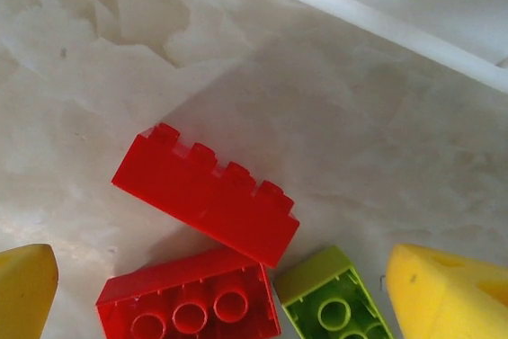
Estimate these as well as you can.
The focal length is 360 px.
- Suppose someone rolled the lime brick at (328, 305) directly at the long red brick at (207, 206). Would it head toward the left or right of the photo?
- left
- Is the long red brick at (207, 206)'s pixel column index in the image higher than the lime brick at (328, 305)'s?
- no
